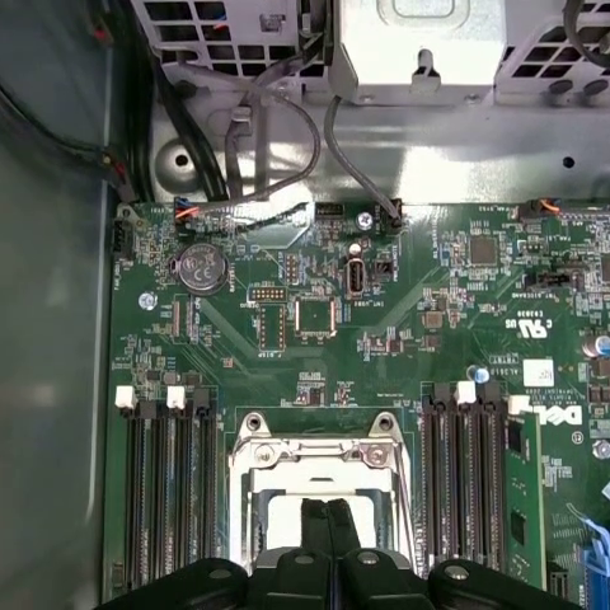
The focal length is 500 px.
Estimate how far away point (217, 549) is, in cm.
20.7
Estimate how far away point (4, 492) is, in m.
0.14
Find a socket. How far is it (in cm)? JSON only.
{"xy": [240, 508], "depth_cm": 20.7}
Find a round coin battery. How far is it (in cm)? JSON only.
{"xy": [201, 267], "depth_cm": 21.4}
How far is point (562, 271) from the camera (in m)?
0.22
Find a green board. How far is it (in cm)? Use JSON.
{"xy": [399, 329], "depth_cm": 21.7}
